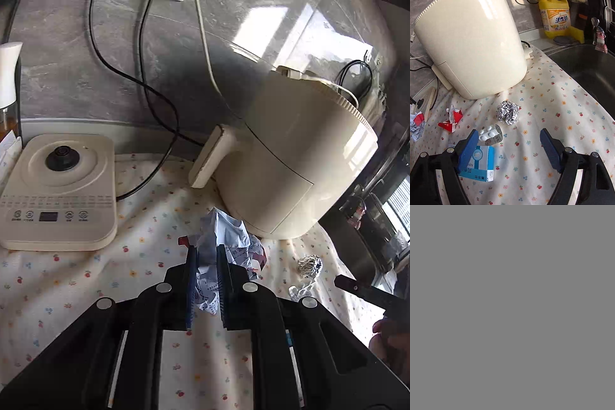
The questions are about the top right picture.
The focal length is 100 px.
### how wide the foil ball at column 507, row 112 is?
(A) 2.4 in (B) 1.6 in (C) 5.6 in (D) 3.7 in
(B) 1.6 in

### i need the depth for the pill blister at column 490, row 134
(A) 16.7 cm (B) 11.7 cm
(A) 16.7 cm

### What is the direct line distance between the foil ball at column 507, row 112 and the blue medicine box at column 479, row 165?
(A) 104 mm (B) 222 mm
(A) 104 mm

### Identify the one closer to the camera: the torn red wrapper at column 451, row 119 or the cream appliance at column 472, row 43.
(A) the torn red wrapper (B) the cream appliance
(B) the cream appliance

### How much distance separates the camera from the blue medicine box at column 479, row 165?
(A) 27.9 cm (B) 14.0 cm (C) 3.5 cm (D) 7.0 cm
(B) 14.0 cm

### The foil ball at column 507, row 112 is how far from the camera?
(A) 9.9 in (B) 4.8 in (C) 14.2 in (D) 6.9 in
(D) 6.9 in

